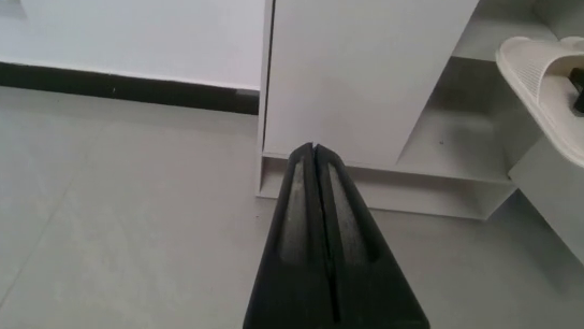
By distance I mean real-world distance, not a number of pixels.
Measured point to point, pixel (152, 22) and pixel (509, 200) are 97.9 centimetres apart.
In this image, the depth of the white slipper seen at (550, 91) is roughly 43.6 centimetres.
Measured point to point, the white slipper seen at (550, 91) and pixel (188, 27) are 70.9 centimetres apart.
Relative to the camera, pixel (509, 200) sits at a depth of 89.5 centimetres.
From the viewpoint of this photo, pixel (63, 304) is 61.3 centimetres away.
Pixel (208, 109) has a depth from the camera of 94.6 centimetres.
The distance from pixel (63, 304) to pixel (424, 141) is 79.3 centimetres.
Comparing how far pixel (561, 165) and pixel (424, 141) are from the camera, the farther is pixel (424, 141).
